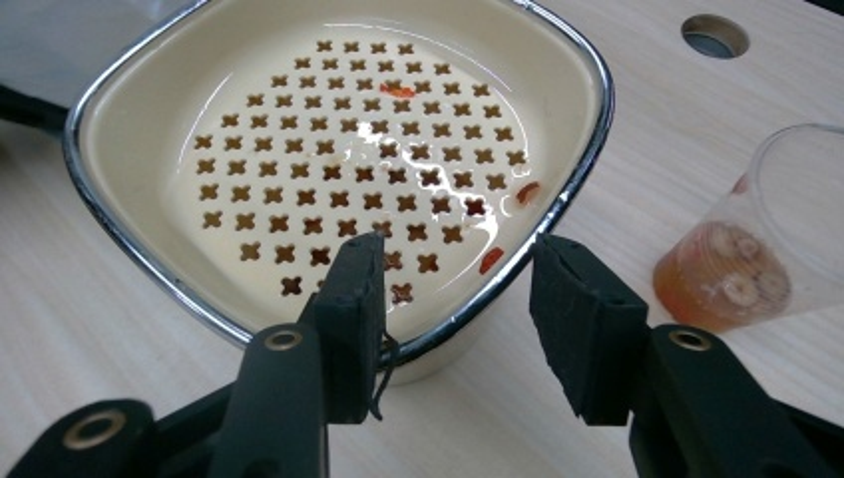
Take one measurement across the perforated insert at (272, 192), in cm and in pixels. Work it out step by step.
True size ≈ 16.6 cm
Endpoints: (80, 192), (576, 192)
Size in pixels = 576 - 80 = 496 px
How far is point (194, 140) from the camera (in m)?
0.203
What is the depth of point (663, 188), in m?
0.266
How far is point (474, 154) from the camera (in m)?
0.199
